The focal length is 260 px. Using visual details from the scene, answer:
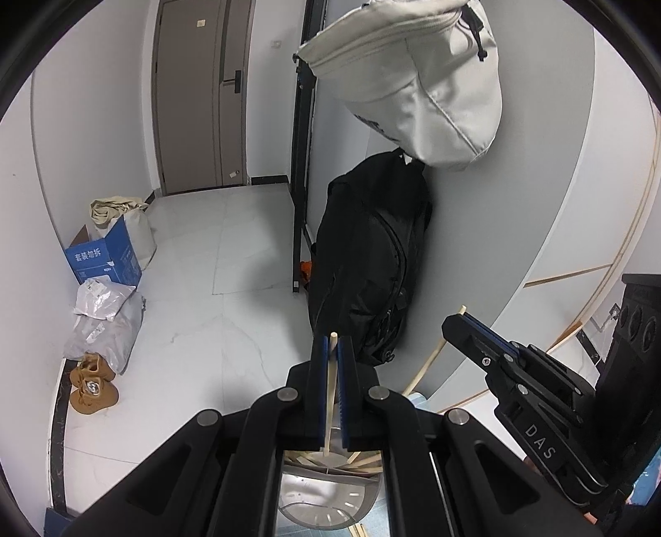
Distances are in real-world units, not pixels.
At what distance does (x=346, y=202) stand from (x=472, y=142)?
0.24 m

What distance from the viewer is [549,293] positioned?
1.069ft

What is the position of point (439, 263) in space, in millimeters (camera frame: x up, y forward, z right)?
(11, 405, 184)

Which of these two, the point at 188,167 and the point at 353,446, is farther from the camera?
the point at 188,167

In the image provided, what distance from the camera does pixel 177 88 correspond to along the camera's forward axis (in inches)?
56.53

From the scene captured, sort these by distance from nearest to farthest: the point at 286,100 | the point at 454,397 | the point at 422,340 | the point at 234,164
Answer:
1. the point at 422,340
2. the point at 454,397
3. the point at 286,100
4. the point at 234,164

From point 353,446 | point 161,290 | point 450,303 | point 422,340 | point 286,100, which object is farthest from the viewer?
point 286,100

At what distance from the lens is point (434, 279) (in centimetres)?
42.3

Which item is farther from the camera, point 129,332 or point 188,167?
point 188,167

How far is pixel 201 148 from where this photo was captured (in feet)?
6.12

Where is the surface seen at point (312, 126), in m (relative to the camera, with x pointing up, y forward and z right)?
(0.727, 1.168, -0.094)

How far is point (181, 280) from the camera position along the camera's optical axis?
116.1 cm

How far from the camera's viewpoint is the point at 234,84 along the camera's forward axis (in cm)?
159.2

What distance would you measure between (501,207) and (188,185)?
244.1 cm

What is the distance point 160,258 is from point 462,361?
60.97 inches

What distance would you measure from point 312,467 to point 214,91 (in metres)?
2.36

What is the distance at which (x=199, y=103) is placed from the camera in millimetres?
1600

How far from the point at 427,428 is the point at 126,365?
113.8 cm

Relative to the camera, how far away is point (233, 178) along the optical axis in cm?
214.3

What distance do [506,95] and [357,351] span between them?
1.677 feet

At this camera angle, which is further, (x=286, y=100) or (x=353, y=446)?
(x=286, y=100)

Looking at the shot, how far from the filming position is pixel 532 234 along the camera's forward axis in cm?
22.5

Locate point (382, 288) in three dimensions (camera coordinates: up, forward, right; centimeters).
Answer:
(-3.0, 38.8, 7.9)
